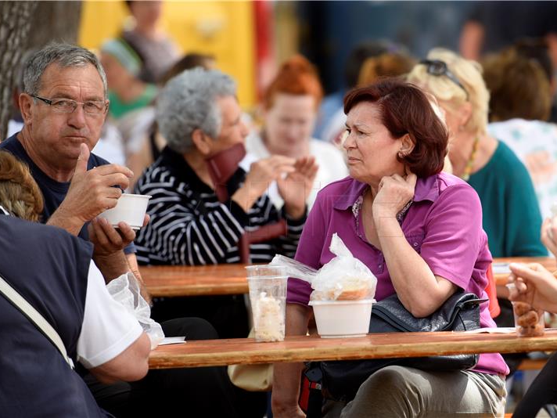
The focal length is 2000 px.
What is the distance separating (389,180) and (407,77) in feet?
11.9

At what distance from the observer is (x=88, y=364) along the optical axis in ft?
17.3

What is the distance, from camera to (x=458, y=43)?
21167mm

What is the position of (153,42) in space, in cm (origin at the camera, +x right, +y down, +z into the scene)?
(-111, -148, 1785)

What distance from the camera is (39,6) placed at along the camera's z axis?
10847mm

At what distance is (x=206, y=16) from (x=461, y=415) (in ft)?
46.7

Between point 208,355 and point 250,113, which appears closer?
point 208,355

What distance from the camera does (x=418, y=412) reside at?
6.02 m

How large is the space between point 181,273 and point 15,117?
2.75 m

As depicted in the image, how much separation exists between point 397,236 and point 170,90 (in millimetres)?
3882

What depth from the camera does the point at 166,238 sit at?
912 centimetres

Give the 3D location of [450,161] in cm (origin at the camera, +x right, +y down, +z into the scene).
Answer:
(84, -23, 980)

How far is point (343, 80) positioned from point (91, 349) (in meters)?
17.6

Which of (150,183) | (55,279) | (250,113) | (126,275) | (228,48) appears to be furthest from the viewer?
(228,48)

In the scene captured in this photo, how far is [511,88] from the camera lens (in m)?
12.6

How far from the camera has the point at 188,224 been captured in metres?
8.99

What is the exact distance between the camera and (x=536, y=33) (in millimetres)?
19431

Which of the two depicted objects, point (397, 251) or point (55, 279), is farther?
point (397, 251)

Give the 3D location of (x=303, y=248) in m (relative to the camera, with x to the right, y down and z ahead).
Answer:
(0.09, 0.14, 6.90)

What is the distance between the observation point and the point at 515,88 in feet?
41.3

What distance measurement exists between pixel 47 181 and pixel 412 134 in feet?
4.22

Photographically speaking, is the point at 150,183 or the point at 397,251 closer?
the point at 397,251

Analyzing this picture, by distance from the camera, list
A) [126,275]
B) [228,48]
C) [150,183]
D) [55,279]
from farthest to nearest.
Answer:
1. [228,48]
2. [150,183]
3. [126,275]
4. [55,279]
